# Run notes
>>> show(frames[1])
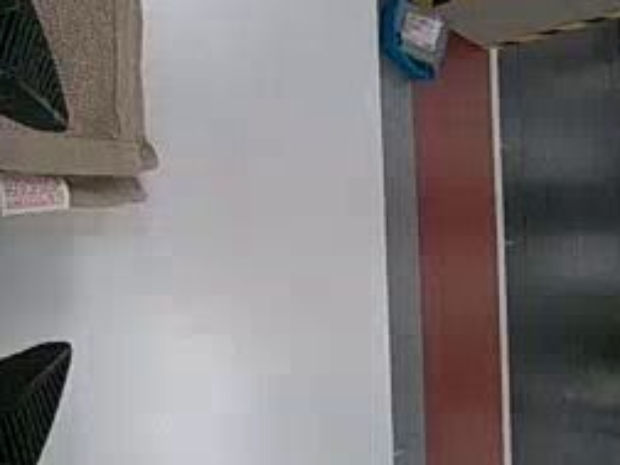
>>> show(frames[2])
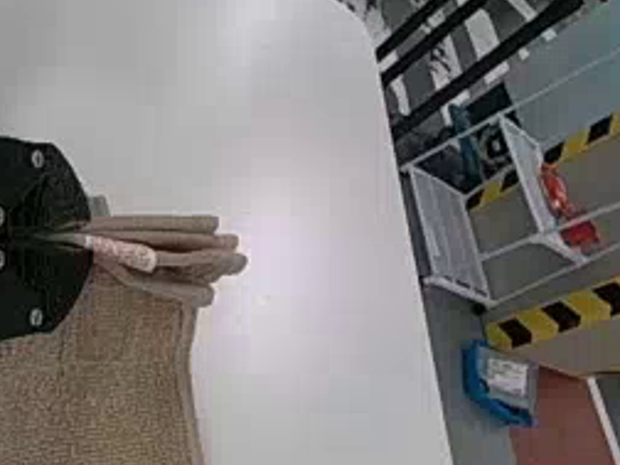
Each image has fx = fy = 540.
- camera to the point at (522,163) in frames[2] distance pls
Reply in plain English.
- 1977 mm.
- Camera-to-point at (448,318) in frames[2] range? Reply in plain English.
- Depth: 2096 mm.
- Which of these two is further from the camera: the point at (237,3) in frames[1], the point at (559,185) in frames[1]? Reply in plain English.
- The point at (559,185) in frames[1], it's more distant.
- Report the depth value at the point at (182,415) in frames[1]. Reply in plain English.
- About 290 mm from the camera.
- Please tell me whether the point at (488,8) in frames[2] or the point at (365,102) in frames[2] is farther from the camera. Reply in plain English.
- The point at (488,8) in frames[2] lies farther out.
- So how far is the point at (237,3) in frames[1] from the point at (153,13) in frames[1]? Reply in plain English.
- Around 67 mm, point to point.
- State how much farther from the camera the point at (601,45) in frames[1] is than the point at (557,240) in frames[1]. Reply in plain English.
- The point at (601,45) in frames[1] is farther by 1236 mm.
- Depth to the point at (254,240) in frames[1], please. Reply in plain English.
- Somewhere near 337 mm.
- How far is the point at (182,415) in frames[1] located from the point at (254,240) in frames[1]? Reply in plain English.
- It's about 112 mm.
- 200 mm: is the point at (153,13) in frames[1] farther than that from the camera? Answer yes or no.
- Yes
